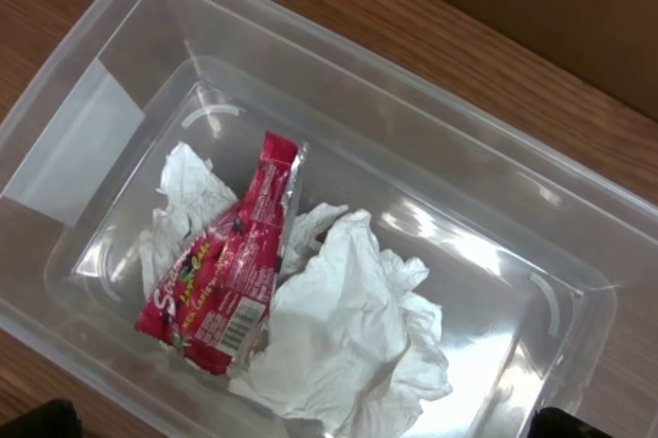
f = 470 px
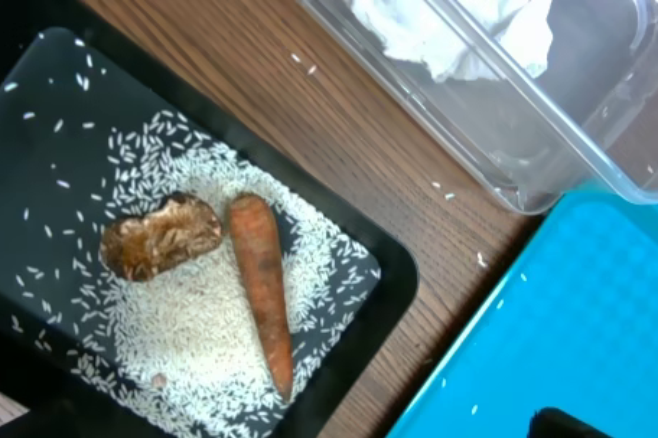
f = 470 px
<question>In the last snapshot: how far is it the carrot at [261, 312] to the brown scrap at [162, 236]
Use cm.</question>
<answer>7.0 centimeters</answer>
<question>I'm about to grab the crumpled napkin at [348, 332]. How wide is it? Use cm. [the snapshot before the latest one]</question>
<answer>10.2 centimeters</answer>
